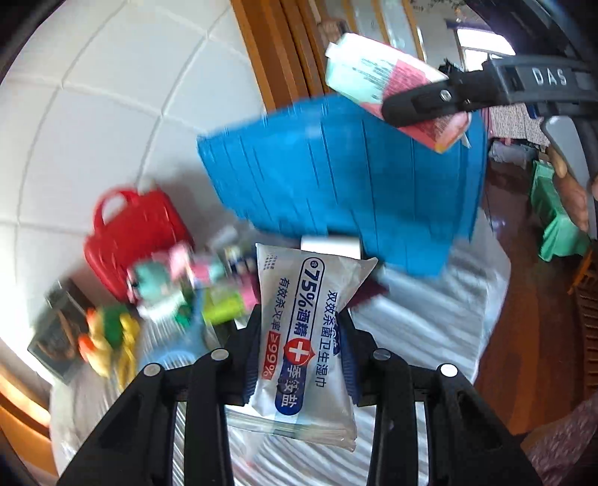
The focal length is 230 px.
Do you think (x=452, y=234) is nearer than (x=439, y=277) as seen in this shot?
Yes

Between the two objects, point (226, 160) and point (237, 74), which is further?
point (237, 74)

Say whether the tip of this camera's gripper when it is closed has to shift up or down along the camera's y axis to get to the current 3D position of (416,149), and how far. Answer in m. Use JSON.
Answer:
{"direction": "up", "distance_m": 0.148}

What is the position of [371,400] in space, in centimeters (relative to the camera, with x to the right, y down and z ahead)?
(2.6, 5.1, 6.5)

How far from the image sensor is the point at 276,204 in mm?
431

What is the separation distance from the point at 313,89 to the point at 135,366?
1.24 meters

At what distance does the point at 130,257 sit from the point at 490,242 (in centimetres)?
85.3

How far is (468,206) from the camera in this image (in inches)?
8.66

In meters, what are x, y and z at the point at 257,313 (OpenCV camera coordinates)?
(-0.020, 0.030, 0.108)

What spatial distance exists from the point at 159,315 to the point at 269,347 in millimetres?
485

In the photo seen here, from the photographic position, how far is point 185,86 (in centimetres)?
58.8

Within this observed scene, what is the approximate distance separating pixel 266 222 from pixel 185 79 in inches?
25.73

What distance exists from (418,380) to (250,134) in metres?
0.40

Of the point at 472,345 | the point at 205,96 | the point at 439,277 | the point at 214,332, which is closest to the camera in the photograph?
the point at 472,345

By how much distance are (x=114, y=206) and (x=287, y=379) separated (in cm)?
71.5

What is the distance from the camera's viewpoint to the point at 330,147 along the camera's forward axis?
27.5 centimetres

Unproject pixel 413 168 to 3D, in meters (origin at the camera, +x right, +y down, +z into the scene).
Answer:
(0.132, -0.096, 0.226)

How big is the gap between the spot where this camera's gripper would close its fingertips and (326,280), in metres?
0.03

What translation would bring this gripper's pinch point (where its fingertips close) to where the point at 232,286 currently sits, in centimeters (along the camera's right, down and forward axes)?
(-11.5, 2.5, 26.4)

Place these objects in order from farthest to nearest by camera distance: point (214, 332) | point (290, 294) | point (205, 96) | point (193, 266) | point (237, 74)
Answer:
point (237, 74) → point (205, 96) → point (193, 266) → point (214, 332) → point (290, 294)

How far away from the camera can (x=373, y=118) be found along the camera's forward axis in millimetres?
215

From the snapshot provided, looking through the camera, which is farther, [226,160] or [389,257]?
[226,160]

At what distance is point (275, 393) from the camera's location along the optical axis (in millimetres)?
93

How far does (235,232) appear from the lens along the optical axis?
0.63 metres

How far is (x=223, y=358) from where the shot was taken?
7.3 cm

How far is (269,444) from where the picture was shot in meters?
0.23

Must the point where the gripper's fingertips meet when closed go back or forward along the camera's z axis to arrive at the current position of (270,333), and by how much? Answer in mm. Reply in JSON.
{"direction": "back", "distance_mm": 24}
